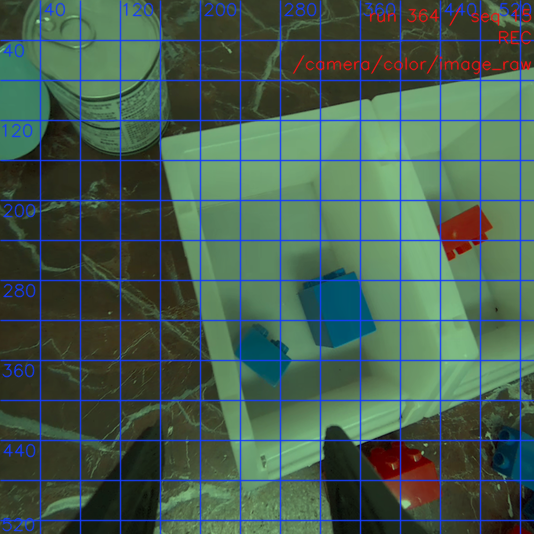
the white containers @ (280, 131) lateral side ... right
